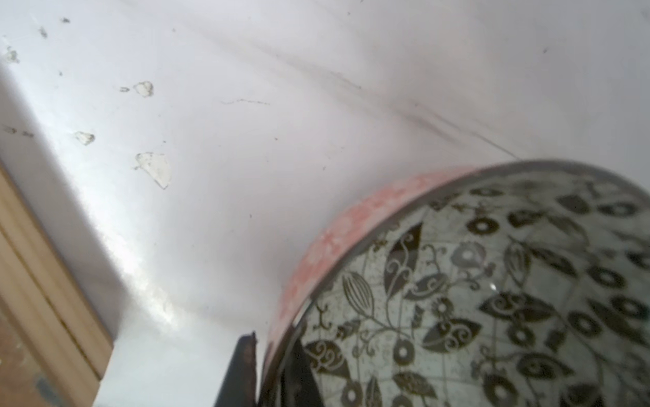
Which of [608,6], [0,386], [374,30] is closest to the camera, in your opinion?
[0,386]

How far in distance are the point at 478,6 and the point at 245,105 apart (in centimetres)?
8.9

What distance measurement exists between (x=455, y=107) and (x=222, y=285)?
106mm

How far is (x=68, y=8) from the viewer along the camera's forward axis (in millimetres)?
85

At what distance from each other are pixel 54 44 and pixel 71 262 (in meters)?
0.066

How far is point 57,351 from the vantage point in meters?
0.089

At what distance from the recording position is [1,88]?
0.085 metres

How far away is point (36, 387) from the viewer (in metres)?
0.084

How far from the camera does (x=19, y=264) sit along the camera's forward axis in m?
0.086

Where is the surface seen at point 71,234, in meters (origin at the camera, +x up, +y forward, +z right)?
(-0.010, 0.103, -0.084)

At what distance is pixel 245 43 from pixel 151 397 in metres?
0.126

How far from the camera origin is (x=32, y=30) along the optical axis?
83 mm

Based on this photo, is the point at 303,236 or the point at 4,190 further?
the point at 303,236

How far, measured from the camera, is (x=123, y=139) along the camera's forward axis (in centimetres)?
10.0

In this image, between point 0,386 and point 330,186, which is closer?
point 0,386

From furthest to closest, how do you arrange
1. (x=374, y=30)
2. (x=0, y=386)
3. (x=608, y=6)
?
(x=608, y=6)
(x=374, y=30)
(x=0, y=386)

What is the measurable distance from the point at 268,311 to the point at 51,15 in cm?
11.8

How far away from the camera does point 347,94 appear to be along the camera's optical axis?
12.1 centimetres

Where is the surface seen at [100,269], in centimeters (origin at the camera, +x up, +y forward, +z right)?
(-2.1, 11.0, -7.7)

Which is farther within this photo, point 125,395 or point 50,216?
point 125,395

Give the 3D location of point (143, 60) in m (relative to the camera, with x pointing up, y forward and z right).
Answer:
(0.042, 0.096, -0.056)

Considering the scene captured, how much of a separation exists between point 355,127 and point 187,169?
2.39 inches

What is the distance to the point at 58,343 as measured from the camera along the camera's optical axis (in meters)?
0.091
